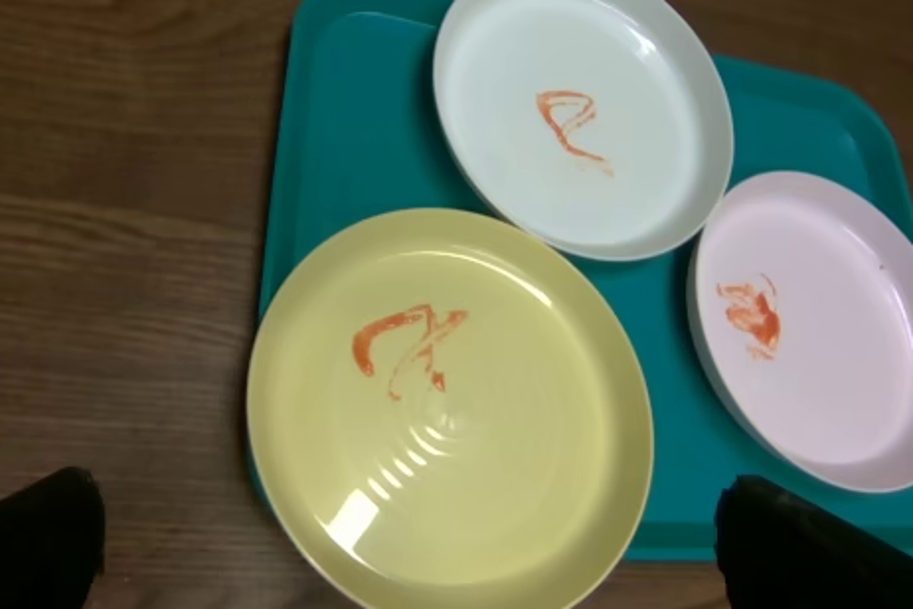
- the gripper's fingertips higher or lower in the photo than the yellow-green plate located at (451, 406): lower
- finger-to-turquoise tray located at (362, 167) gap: 25.7 cm
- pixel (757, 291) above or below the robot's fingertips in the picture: above
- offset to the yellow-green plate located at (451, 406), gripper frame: right: 1.9 cm / down: 11.0 cm / forward: 16.7 cm
